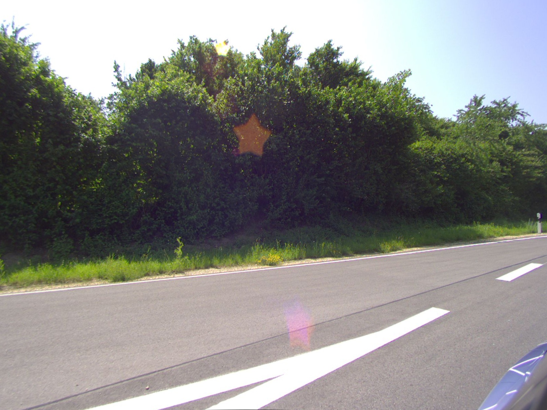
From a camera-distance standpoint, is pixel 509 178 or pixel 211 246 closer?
pixel 211 246

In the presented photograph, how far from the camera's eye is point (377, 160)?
1765 cm

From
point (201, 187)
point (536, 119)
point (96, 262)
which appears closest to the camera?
point (96, 262)

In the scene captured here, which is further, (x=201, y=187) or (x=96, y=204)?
(x=201, y=187)

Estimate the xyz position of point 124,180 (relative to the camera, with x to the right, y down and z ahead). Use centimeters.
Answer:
(-541, -87, 1196)

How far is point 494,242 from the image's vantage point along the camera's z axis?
13.9m

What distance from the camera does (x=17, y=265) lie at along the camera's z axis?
9.45 meters

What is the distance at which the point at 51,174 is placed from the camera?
10.4 m

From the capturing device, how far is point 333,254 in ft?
36.6

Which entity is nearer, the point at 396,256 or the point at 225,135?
the point at 396,256

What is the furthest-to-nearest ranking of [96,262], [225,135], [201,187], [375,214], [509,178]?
[509,178]
[375,214]
[225,135]
[201,187]
[96,262]

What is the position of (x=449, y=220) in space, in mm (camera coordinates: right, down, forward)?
(10383, 880, 21050)

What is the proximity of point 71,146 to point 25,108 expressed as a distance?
1.67m

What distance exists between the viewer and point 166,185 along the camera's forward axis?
45.0 ft

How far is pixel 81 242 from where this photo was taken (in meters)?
11.0

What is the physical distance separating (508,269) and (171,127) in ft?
35.9

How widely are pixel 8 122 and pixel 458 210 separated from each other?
23296mm

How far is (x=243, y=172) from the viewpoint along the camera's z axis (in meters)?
14.4

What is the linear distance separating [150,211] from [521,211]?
29.9 meters

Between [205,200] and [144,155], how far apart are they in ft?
9.21

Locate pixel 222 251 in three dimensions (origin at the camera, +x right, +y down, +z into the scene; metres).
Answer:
(-1.68, 1.47, 10.99)

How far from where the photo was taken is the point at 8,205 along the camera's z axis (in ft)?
33.0

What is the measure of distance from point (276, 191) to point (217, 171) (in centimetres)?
297
